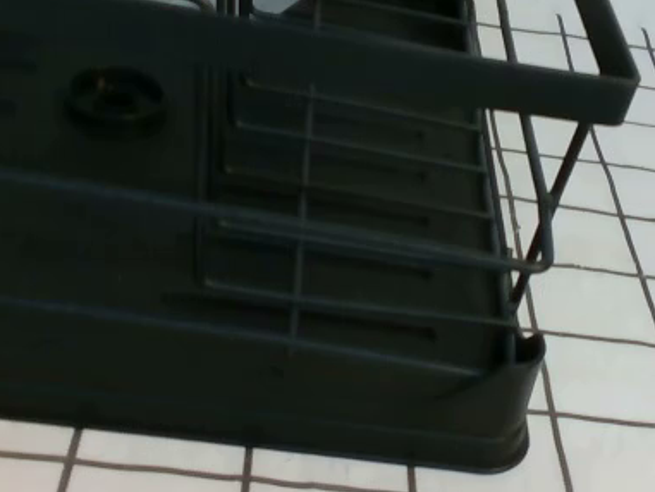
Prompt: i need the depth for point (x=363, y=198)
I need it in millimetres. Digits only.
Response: 401

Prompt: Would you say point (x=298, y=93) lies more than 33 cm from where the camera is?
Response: Yes.

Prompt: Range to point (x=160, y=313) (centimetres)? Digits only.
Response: 32.9

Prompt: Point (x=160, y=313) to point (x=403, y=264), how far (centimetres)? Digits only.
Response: 9.1

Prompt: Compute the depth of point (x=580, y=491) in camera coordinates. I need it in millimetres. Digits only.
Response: 317

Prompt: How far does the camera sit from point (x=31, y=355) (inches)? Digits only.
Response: 11.8

